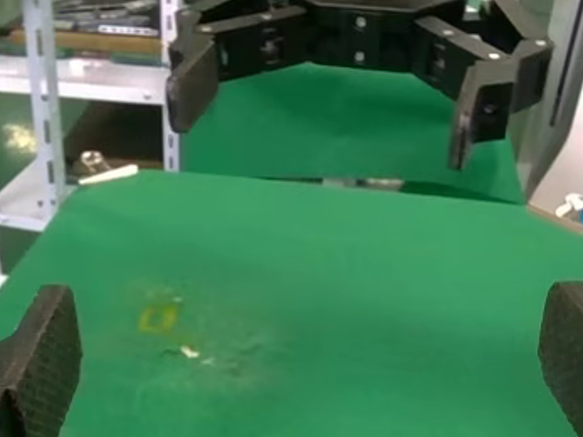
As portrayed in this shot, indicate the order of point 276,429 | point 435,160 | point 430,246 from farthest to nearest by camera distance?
point 435,160
point 430,246
point 276,429

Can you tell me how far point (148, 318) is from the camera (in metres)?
0.64

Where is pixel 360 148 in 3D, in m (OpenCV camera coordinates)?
(0.129, -0.132, 1.419)

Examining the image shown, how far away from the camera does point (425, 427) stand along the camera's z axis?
0.56 meters

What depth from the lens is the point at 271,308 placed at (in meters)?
0.67

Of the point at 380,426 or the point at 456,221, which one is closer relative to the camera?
the point at 380,426

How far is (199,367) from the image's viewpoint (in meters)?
0.59

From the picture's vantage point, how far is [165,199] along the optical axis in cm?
84.4

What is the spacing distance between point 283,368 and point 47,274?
0.25 metres

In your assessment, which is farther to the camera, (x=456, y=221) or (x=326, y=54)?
(x=456, y=221)

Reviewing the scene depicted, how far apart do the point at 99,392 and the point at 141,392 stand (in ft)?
0.11

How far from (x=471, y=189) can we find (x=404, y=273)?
64.8 cm

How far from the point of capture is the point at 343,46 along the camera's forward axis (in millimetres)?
354

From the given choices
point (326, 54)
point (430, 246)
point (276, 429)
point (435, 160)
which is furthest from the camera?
point (435, 160)

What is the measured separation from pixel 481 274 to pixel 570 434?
224 mm

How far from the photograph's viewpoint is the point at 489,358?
637 mm

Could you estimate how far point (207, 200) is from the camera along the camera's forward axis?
0.85 m

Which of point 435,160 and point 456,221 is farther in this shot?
point 435,160

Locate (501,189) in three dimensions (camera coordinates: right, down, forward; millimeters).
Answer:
(360, -49, 1283)

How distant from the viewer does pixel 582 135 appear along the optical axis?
1751 mm

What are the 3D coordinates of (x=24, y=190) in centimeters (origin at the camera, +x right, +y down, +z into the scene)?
(-63.2, -6.5, 170.1)

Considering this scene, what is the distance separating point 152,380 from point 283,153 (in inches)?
35.44

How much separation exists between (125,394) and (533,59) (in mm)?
394
